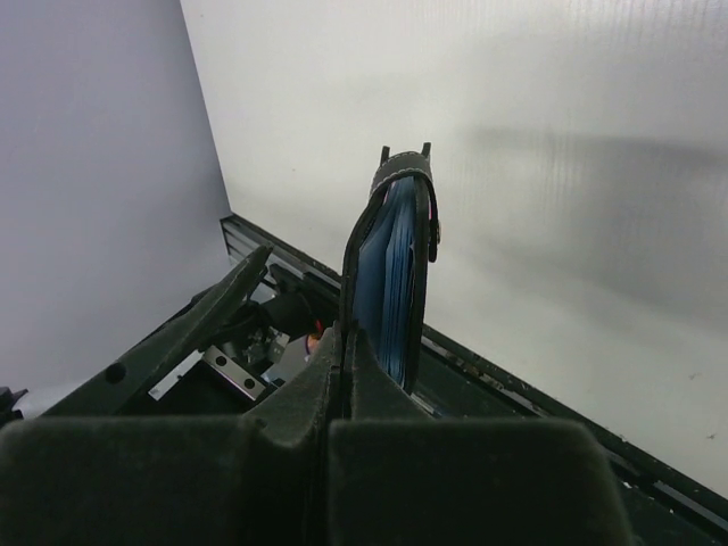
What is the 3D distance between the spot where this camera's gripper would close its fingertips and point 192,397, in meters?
0.130

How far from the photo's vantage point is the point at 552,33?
221 mm

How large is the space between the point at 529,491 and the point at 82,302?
810 millimetres

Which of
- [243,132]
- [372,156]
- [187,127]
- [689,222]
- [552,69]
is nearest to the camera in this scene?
[689,222]

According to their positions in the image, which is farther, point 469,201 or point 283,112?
point 283,112

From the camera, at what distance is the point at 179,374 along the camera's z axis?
9.34 inches

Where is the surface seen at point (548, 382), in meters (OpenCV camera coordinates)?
(0.128, 0.076, 0.313)

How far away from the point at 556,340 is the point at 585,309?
35 mm

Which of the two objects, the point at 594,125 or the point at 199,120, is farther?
the point at 199,120

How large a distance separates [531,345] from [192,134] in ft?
2.057

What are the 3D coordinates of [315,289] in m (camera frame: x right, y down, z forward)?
(-0.064, 0.018, 0.561)

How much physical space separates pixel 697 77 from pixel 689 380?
0.149m

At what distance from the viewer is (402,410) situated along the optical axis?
0.079m

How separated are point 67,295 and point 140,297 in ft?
0.345

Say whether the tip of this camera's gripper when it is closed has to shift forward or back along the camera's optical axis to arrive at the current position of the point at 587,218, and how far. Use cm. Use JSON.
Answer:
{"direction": "forward", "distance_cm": 9.4}

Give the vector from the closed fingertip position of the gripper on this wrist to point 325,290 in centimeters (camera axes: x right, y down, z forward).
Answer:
(-4.4, -0.1, 39.3)

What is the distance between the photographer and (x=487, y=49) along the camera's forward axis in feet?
0.830

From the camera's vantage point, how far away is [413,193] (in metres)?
0.146

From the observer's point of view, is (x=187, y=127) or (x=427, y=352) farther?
(x=187, y=127)

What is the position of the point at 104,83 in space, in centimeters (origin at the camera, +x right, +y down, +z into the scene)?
(-36.9, -26.9, 61.9)

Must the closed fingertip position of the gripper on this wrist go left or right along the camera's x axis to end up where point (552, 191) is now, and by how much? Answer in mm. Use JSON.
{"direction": "right", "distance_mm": 112}

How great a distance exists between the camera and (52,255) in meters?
0.650

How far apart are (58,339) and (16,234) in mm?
175

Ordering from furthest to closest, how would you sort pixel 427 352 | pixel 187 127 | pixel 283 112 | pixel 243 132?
pixel 187 127, pixel 243 132, pixel 283 112, pixel 427 352

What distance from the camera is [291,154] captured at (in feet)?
1.606

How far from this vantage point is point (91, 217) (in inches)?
26.20

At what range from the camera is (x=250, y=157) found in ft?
1.914
